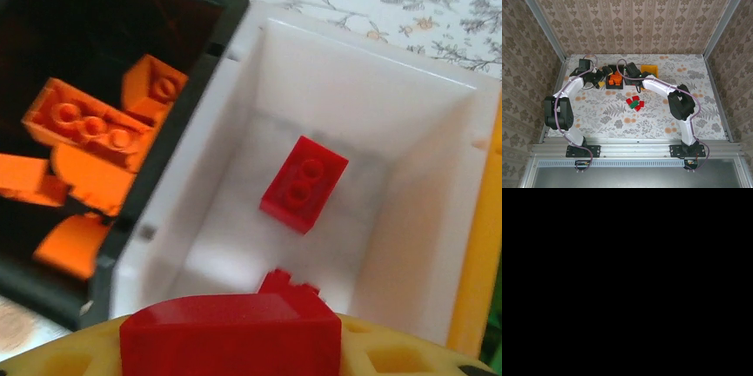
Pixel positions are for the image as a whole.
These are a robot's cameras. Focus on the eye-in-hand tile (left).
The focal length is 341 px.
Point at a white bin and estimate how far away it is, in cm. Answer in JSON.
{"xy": [398, 245], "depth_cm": 16.6}
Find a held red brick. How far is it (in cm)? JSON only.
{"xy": [228, 336], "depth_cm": 6.7}
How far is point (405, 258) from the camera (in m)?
0.15
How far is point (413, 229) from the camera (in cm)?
15.7
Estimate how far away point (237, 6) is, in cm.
16.1
